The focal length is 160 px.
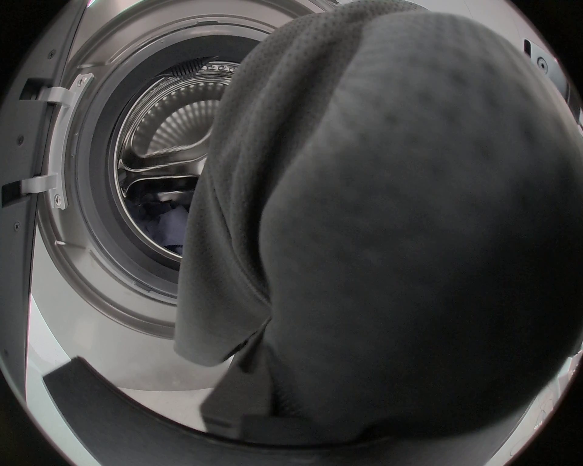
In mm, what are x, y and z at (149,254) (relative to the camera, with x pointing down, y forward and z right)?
(28, 162, -185)

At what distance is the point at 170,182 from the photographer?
0.324 meters

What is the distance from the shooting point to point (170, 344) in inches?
6.25

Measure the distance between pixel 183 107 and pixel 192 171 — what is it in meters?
0.168

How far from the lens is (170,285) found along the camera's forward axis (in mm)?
147

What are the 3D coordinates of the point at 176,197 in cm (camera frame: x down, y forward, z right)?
(-9.3, 34.9, -29.9)

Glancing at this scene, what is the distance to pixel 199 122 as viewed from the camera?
0.997 feet

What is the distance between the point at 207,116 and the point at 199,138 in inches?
2.41

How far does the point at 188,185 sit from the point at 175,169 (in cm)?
5.4

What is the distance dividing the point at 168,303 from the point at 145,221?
0.258 meters

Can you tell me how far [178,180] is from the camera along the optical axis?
1.081ft

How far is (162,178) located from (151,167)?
0.039m

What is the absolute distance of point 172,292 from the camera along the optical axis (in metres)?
0.147

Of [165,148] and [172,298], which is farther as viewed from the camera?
[165,148]

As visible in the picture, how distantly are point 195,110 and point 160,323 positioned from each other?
447mm

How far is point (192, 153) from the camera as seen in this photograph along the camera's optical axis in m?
0.315

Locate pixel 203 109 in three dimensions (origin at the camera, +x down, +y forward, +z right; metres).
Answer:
(-0.307, 0.298, -0.218)

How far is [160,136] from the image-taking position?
0.273 m

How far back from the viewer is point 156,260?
168 mm
